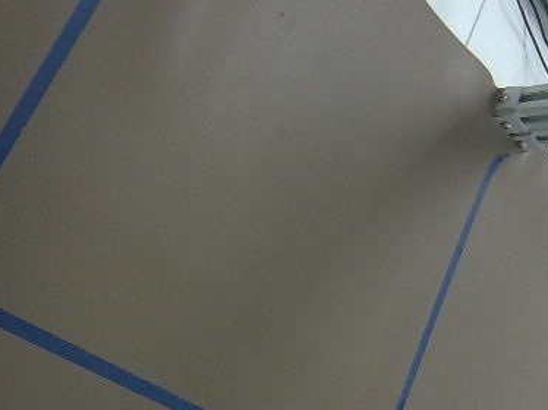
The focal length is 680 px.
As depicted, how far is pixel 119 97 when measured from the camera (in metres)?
0.430

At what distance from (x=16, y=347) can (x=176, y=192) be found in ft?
0.465

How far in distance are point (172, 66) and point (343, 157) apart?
16.5cm

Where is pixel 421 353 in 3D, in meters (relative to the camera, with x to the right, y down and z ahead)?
(0.132, 0.134, 0.609)

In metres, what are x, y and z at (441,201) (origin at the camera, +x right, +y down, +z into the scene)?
(0.152, -0.003, 0.629)

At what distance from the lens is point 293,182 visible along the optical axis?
519 millimetres

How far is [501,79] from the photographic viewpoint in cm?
86.1

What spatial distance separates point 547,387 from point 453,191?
0.885 feet

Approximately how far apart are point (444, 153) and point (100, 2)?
0.341m

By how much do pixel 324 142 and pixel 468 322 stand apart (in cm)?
24.6

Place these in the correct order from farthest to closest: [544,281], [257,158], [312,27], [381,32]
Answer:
[544,281] → [381,32] → [312,27] → [257,158]

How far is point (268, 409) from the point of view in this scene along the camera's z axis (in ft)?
1.643

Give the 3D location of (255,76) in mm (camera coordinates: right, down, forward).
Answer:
(-13, -91, 497)

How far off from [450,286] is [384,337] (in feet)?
0.317

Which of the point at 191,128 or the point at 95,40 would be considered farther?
the point at 191,128

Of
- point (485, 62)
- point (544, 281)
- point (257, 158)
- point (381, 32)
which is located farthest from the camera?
point (485, 62)

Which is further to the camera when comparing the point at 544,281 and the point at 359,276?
the point at 544,281

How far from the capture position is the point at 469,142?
653 mm

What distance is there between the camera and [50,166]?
401mm

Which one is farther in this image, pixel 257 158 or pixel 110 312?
pixel 257 158

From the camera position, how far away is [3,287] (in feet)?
1.253

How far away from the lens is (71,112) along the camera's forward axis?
1.344 ft

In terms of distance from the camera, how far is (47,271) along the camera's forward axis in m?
0.398
